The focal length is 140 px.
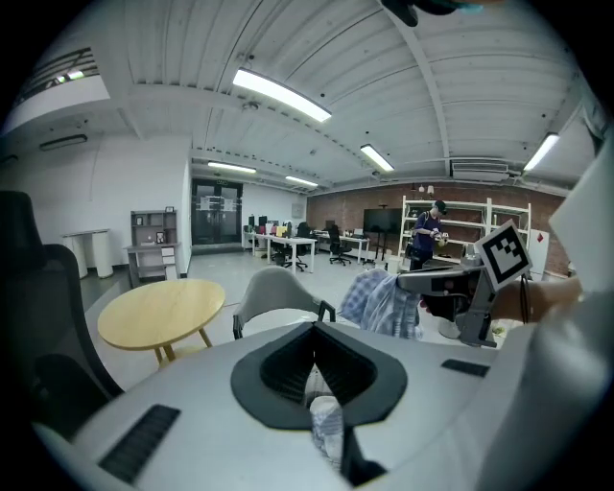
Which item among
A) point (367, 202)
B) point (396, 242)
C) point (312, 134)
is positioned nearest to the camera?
point (312, 134)

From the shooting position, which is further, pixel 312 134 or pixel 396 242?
pixel 396 242

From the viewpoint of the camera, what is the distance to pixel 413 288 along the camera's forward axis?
18.0cm

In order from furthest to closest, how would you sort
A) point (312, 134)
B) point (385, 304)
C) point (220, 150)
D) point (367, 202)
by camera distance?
point (367, 202)
point (220, 150)
point (312, 134)
point (385, 304)

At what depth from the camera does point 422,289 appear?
169 mm

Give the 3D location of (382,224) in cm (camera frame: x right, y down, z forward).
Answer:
(212.8, -72.7, 394.9)

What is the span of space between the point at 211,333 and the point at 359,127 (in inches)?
140.62

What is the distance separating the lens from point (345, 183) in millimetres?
4876

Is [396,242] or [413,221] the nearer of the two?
[413,221]

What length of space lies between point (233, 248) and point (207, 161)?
2.985m

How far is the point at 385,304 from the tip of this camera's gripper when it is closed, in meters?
0.141

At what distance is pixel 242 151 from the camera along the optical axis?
2.953m

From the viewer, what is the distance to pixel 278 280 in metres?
0.875

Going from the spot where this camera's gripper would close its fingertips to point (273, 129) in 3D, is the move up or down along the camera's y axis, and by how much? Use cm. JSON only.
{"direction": "up", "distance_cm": 229.2}

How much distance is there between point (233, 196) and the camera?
4.554m

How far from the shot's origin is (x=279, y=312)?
1683mm

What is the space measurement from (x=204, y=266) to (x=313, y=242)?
2729 mm

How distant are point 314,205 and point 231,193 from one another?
10.665 ft

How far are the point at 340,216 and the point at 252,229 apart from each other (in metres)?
3.132

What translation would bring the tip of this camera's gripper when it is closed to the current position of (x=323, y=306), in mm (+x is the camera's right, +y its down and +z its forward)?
(72, 268, 673)

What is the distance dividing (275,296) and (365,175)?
481.8cm

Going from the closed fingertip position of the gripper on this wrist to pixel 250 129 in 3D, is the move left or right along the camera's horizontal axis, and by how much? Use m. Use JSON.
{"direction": "left", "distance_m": 1.110}

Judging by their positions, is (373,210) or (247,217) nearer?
(373,210)

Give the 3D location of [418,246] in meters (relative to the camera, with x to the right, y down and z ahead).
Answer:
(1.847, -0.046, 2.115)

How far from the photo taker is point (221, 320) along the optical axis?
1.383 metres

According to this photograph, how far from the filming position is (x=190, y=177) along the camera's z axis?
305.0 centimetres

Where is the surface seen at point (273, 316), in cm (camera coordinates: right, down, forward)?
(-41.5, 78.5, 157.2)
